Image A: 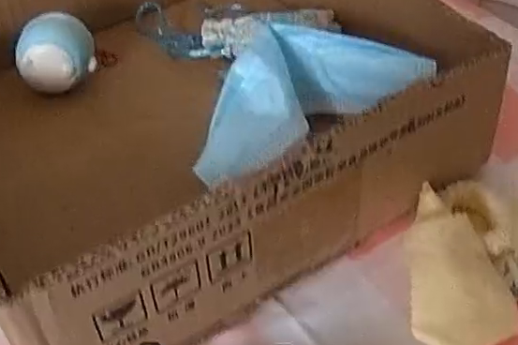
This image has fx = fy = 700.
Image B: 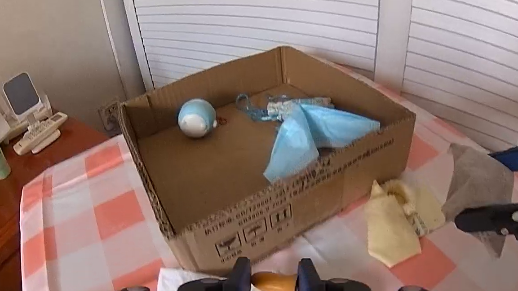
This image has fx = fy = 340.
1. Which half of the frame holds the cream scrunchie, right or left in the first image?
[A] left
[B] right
B
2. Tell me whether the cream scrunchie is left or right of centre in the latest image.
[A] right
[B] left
A
